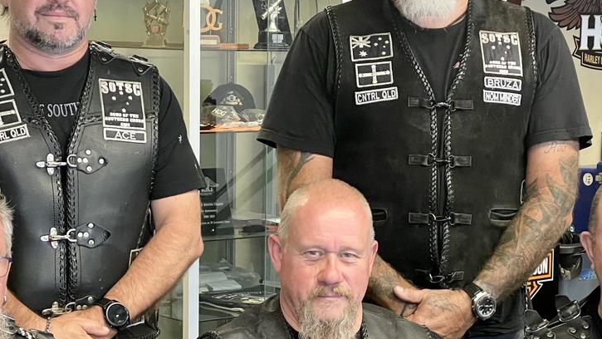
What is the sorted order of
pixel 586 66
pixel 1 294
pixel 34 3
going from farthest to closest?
pixel 586 66, pixel 34 3, pixel 1 294

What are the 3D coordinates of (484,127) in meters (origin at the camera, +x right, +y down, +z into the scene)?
(0.46, -0.10, 2.86)

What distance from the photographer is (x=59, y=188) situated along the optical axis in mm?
2683

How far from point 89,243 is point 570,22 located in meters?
4.57

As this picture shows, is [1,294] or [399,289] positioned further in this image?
[399,289]

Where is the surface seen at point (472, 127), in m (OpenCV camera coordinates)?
(0.43, -0.10, 2.86)

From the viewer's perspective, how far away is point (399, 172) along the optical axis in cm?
284

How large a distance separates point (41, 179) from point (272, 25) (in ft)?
8.28

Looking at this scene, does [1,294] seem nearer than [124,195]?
Yes

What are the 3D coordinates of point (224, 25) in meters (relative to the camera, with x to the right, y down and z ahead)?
(-0.32, -0.61, 4.93)

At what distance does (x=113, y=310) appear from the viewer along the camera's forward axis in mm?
2629

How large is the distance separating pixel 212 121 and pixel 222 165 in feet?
0.81

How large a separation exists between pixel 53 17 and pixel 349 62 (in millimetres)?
724

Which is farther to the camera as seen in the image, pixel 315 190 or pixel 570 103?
pixel 570 103

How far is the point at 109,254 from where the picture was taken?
2726 millimetres

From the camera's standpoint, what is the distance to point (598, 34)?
6.76 meters

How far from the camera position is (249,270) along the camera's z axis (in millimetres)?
5160

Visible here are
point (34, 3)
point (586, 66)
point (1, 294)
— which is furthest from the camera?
point (586, 66)

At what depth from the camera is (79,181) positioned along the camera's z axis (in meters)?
2.70

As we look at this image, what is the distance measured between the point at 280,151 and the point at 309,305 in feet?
2.06

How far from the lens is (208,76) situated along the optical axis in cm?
487

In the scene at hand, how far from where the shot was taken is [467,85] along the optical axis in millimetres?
2858

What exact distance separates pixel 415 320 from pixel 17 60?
1.12 meters
